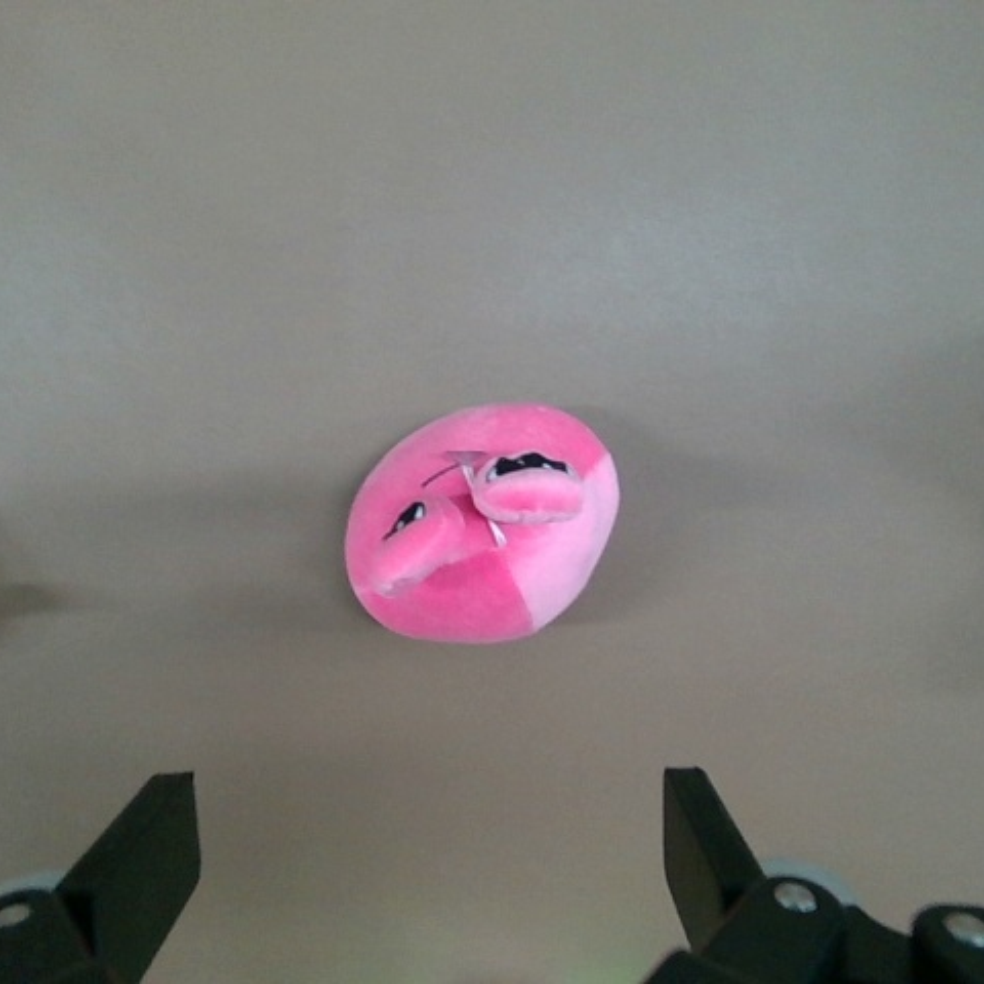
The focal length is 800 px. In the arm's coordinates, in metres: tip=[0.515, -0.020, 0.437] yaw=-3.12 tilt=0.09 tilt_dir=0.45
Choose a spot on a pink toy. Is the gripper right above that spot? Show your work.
Pink toy: at (482, 521)
Where the gripper would land: (500, 526)
Error right in the image ≈ -0.010 m
Error up in the image ≈ 0.002 m
Image right, in the arm's axes = (cos(yaw), sin(yaw)) = (cos(-3.12), sin(-3.12)) = (-1.000, -0.022)
Image up, in the arm's axes = (-sin(yaw), cos(yaw)) = (0.022, -1.000)
Move = error right · image right + error up · image up = -0.010 · (-1.000, -0.022) + 0.002 · (0.022, -1.000) = (0.010, -0.002) m
Goal = tip + move = (0.515, -0.020) + (0.010, -0.002) = (0.525, -0.022) m
Distance to move = √(0.010² + (-0.002)²) = 0.010 m
Lined up (within 0.02 m)? 0.010 < 0.02, so yes
